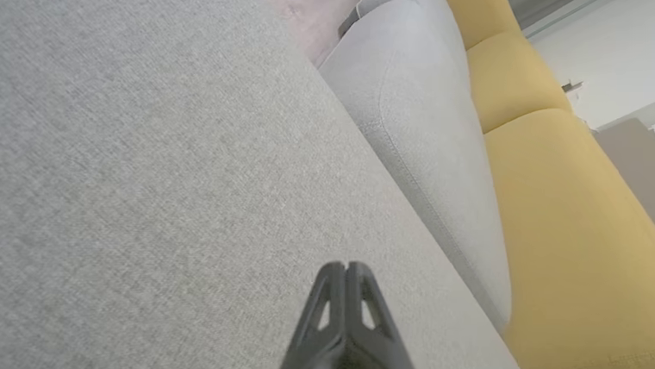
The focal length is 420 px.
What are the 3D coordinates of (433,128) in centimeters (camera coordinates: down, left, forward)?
(-10.0, -19.3, 77.4)

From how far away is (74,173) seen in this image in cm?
15.4

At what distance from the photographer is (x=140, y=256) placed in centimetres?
15.8

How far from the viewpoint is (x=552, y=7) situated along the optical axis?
135.96 inches

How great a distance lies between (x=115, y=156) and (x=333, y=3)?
195.3cm

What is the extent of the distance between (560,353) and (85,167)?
2.891ft

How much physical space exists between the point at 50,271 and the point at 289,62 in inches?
10.18

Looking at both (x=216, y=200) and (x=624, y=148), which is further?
(x=624, y=148)

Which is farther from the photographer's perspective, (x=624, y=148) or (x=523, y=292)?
(x=624, y=148)

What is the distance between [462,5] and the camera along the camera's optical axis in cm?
269.2

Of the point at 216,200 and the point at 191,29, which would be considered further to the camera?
the point at 191,29

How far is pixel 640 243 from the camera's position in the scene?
2.888 feet

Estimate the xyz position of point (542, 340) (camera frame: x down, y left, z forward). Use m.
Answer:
(0.315, -0.435, 0.798)

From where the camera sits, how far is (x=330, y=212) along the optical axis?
28.2cm

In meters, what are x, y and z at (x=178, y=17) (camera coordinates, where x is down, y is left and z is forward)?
(-0.093, 0.083, 0.249)

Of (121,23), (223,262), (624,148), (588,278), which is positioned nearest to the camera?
(223,262)

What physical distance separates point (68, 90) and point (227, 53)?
121 millimetres

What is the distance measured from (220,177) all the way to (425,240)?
0.276 meters

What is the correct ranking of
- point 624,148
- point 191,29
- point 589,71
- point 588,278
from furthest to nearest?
point 589,71
point 624,148
point 588,278
point 191,29

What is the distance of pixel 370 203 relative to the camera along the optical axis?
346 millimetres

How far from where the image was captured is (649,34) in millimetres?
2228

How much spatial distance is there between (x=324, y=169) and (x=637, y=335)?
0.757 meters

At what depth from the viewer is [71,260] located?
138 mm
